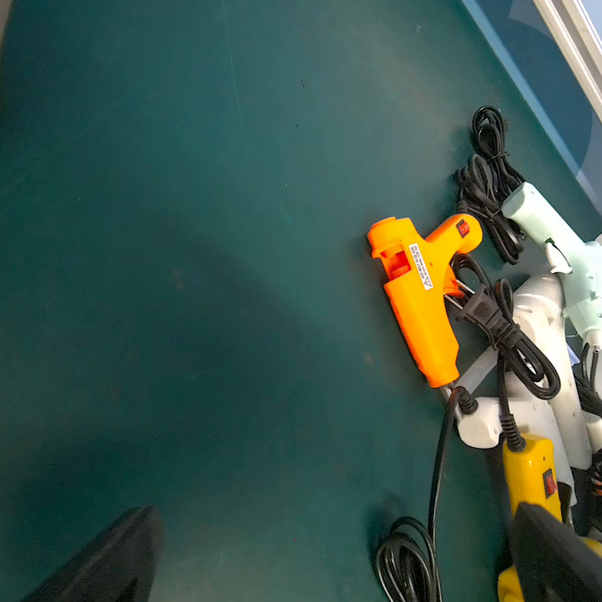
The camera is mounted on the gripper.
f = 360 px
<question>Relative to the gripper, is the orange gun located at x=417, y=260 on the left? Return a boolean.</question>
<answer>False</answer>
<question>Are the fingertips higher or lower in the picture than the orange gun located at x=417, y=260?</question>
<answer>Lower</answer>
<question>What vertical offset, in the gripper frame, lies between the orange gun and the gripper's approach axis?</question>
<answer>0.013 metres up</answer>
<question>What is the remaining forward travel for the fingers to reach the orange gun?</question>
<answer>0.129 metres</answer>
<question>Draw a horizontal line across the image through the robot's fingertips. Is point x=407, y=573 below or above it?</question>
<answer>Below</answer>
